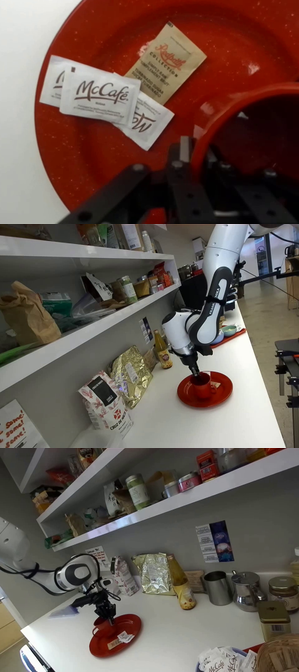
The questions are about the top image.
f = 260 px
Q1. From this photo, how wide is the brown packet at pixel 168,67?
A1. My estimate is 6cm.

